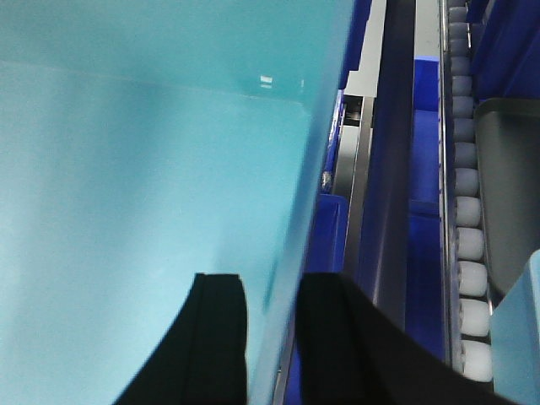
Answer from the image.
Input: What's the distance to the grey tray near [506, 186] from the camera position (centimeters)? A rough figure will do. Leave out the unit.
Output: 41
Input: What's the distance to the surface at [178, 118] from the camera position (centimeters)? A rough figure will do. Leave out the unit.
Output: 22
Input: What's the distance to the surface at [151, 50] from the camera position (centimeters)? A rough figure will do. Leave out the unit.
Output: 25
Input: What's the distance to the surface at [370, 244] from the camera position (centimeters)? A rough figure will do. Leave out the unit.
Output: 37
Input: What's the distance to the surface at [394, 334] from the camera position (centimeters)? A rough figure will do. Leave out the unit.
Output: 9
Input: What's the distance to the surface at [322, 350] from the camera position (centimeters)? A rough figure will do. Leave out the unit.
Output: 9
